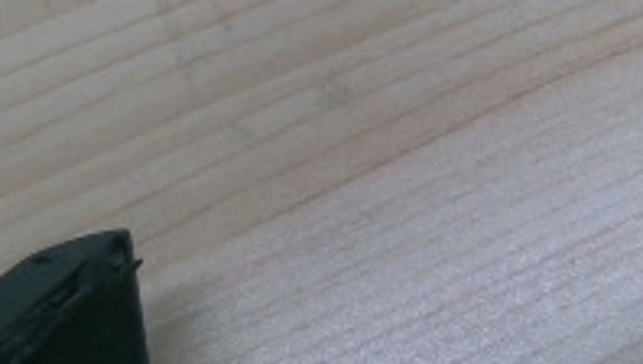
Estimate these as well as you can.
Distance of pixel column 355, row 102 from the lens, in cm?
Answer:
11.7 cm
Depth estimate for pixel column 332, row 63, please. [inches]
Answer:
4.8 in
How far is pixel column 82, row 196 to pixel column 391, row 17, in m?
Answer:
0.059 m
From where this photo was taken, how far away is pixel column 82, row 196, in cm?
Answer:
11.5 cm
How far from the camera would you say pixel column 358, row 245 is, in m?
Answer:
0.105 m
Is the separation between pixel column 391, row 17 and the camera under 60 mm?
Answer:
No
